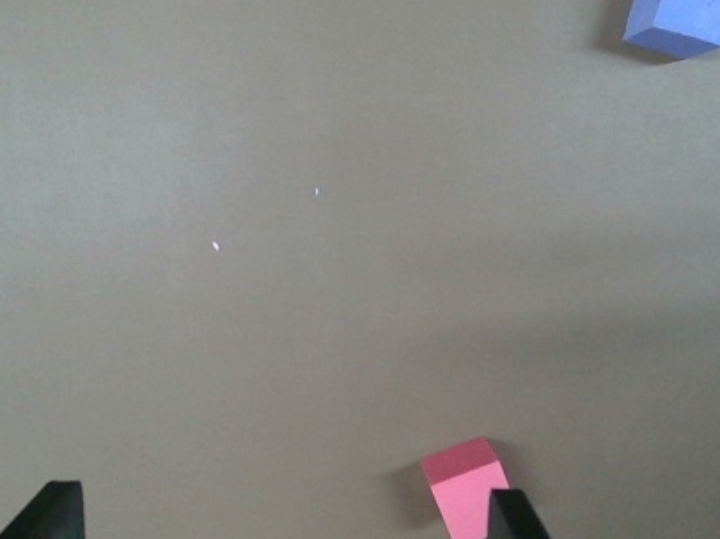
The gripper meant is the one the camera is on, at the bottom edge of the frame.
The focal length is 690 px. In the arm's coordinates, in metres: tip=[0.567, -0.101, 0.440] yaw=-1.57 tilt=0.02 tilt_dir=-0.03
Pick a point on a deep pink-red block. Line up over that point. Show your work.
Deep pink-red block: pixel (467, 490)
Where the gripper would land: (319, 301)
Offset right in the image ~ 0.119 m
Offset up in the image ~ -0.153 m
Image right, in the arm's axes = (cos(yaw), sin(yaw)) = (cos(-1.57), sin(-1.57)) = (0.001, -1.000)
Image up, in the arm's axes = (-sin(yaw), cos(yaw)) = (1.000, 0.001)
Move = offset right * image right + offset up * image up = 0.119 * (0.001, -1.000) + (-0.153) * (1.000, 0.001) = (-0.153, -0.119) m
Target = tip + move = (0.567, -0.101) + (-0.153, -0.119) = (0.414, -0.220) m
Distance to move = sqrt((-0.153)**2 + (-0.119)**2) = 0.194 m
Lined up before the move (within 0.02 m)? 0.194 >= 0.02, so no
